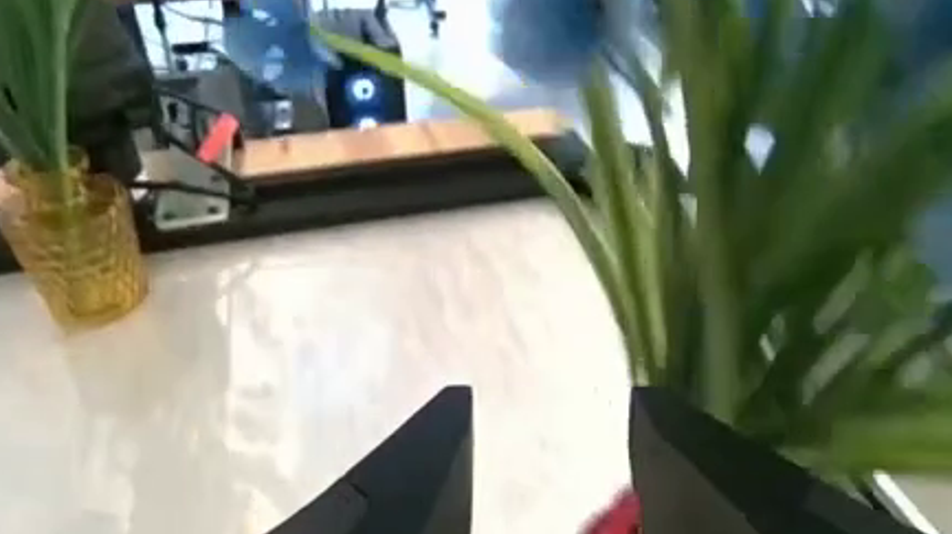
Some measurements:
In this picture, how far from the camera is the yellow vase in mm? Tell me briefly.
The camera is 424 mm from the yellow vase.

I'd like the real length of the yellow vase, please. (Unit: mm) Tell me briefly.
I make the yellow vase about 96 mm.

